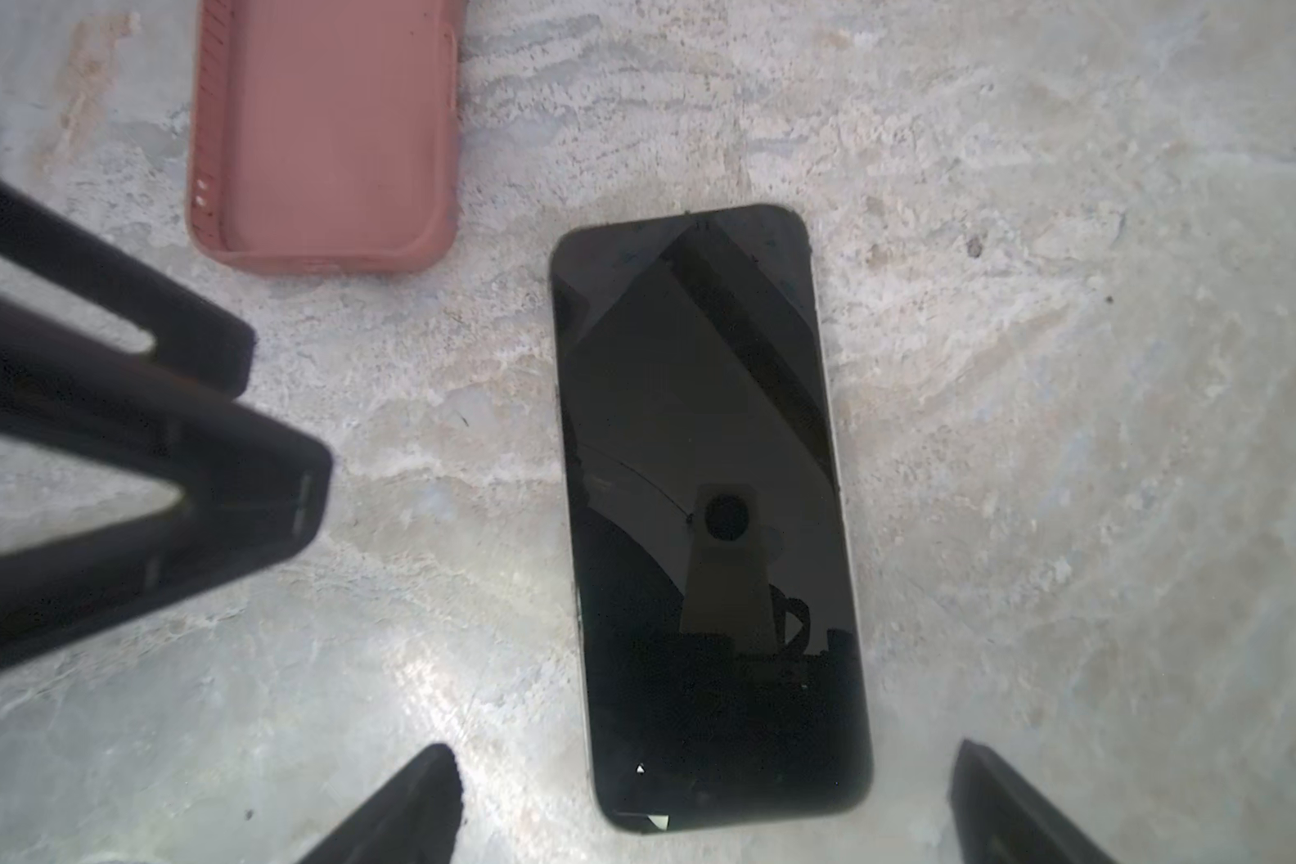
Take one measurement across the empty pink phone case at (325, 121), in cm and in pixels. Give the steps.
Actual size: about 7.8 cm
Opposite edges: (192, 117), (458, 125)
Apparent size = sqrt((458 - 192)^2 + (125 - 117)^2) = 266 px
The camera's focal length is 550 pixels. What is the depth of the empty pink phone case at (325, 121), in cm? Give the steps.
Distance = focal length * actual size / apparent size = 550 * 7.8 / 266 = 16.1 cm
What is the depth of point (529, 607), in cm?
15.1
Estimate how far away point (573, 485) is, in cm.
14.7
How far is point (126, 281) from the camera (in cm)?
9.8
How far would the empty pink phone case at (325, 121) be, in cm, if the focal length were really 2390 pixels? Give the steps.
Distance = focal length * actual size / apparent size = 2390 * 7.8 / 266 = 70.1 cm
